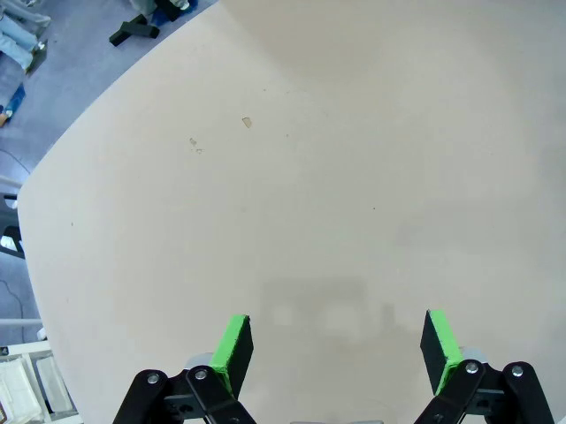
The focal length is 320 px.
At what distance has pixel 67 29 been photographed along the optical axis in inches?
77.69

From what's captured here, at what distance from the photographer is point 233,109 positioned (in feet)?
0.948

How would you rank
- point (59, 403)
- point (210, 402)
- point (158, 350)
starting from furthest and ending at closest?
point (59, 403) > point (158, 350) > point (210, 402)

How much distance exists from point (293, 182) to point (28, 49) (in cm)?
324.2

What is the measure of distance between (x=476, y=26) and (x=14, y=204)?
2.162 m

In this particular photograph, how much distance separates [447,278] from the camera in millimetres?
214

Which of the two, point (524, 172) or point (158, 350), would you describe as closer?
point (524, 172)

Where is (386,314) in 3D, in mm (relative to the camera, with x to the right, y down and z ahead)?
(77, 73, 223)

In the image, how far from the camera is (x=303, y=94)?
0.892ft

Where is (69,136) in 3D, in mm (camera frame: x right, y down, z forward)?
(-290, -109, 358)

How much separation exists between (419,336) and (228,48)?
12.85 inches

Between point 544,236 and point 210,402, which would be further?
point 544,236

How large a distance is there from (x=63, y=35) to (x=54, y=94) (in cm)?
73.1

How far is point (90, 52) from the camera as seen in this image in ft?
5.748

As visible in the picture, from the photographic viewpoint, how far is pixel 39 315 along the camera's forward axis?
1466 millimetres

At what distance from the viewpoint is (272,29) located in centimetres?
29.5

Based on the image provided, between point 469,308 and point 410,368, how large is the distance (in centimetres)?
6.3

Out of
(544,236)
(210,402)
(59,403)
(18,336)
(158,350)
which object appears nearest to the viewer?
(210,402)

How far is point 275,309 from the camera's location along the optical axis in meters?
0.247

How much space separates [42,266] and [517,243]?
520 mm

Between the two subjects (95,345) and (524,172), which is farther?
(95,345)

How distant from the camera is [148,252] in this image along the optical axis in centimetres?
28.9

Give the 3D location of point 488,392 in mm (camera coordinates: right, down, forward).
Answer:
(66, 57, 76)
